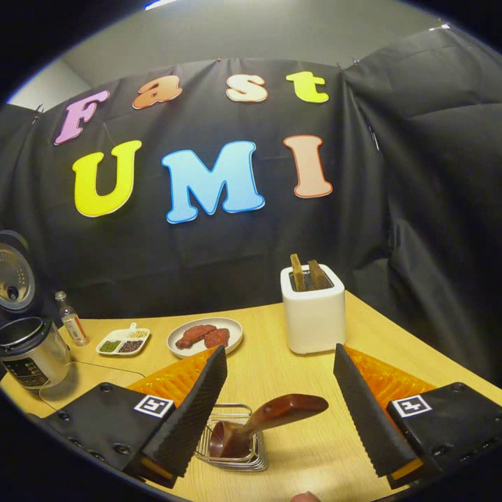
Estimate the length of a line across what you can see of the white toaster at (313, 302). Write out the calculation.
Physical span: about 11.4 cm
Edge pixels: (285, 306), (344, 299)
Apparent span = sqrt((344 - 285)^2 + (306 - 299)^2) = 59 px
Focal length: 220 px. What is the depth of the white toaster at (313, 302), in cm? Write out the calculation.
Depth = focal length * physical span / apparent span = 220 * 11.4 / 59 = 42.5 cm
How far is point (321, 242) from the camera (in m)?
0.937
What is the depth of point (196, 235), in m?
0.810
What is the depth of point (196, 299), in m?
0.851
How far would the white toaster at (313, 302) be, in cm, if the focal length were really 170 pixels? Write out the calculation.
Depth = focal length * physical span / apparent span = 170 * 11.4 / 59 = 32.8 cm
